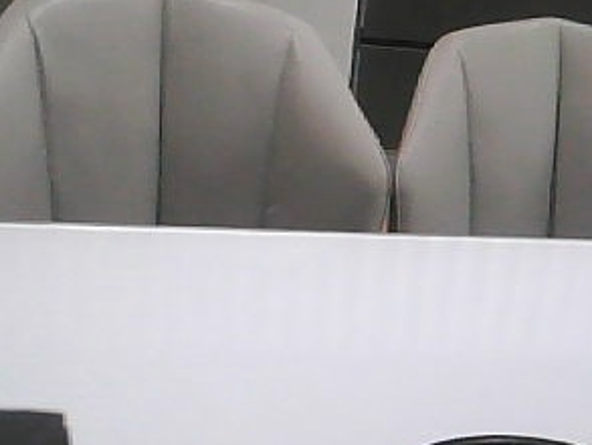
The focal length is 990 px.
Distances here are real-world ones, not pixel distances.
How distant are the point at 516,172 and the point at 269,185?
318mm

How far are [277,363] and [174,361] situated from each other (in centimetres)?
7.0

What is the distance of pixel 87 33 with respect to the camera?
3.698ft

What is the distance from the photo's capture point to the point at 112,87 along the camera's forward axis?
114.3 centimetres

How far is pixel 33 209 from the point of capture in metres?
1.096

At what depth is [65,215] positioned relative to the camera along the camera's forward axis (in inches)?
44.43

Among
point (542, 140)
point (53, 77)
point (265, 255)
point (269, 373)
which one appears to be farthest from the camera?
point (542, 140)

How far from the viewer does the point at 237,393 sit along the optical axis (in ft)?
2.132

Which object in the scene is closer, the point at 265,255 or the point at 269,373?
the point at 269,373

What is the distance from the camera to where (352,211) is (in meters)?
1.116

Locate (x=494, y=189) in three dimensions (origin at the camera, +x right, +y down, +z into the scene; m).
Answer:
(0.248, -0.042, 1.226)

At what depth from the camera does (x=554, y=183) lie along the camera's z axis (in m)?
1.260

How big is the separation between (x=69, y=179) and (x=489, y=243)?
0.477 m

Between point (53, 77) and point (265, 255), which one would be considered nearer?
point (265, 255)

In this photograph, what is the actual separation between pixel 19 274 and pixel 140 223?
0.383 meters

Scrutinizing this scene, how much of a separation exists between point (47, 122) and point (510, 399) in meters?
0.647

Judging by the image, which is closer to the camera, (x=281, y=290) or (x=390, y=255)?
(x=281, y=290)

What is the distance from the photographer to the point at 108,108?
1.142 m

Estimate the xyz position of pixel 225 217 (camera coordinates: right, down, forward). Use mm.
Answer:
(-82, -6, 1178)

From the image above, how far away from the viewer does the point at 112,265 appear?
2.697 feet

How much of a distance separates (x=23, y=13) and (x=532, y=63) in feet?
1.986

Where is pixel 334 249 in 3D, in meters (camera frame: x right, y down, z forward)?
(0.035, 0.025, 0.894)

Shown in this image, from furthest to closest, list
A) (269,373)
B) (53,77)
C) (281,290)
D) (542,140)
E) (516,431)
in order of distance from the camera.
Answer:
(542,140) → (53,77) → (281,290) → (269,373) → (516,431)
